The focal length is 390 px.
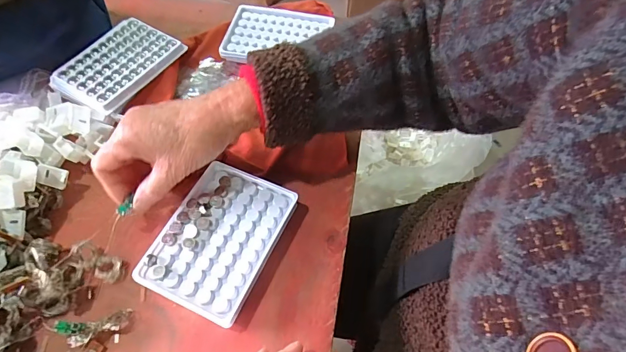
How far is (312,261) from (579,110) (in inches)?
9.28

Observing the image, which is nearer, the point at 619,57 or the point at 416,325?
the point at 619,57

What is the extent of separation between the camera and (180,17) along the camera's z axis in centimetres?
53.6

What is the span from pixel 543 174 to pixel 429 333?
181 millimetres

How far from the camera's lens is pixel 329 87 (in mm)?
328

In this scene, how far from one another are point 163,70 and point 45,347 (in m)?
0.297

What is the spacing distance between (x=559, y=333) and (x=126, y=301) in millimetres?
315

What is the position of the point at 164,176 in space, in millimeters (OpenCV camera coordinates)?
(-125, 0, 323)

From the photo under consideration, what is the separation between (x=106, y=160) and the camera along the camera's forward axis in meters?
0.316

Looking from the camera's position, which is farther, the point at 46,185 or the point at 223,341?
the point at 46,185

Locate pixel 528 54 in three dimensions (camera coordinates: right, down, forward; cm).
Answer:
(14.1, -8.0, 25.8)

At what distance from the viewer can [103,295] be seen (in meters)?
0.333

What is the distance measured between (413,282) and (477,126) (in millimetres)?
154

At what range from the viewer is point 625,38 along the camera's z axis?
0.173 metres

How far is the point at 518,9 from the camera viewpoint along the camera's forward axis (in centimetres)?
25.9

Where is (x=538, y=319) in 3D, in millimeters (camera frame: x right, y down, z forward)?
(109, 69, 188)

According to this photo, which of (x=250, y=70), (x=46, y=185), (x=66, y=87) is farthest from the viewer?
(x=66, y=87)

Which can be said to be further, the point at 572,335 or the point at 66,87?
the point at 66,87

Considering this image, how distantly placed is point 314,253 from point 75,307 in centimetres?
21.1

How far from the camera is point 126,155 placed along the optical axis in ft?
1.031

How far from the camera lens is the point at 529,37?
9.95 inches

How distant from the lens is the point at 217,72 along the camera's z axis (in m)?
0.475

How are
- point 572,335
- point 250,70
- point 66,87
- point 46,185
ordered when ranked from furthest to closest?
point 66,87 > point 46,185 > point 250,70 > point 572,335
